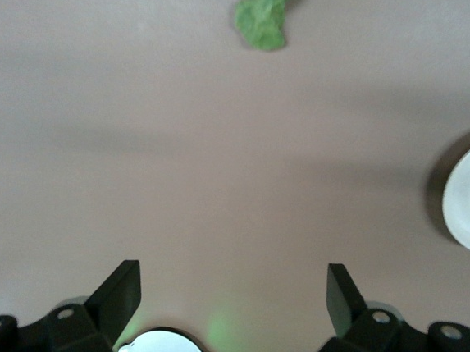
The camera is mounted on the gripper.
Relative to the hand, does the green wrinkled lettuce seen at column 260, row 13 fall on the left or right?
Right.

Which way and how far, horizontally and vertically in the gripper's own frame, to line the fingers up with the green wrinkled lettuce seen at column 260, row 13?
Right by 1.7 centimeters, then up by 20.7 centimeters.

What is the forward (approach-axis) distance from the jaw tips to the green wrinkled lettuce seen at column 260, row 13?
20.9 centimeters.

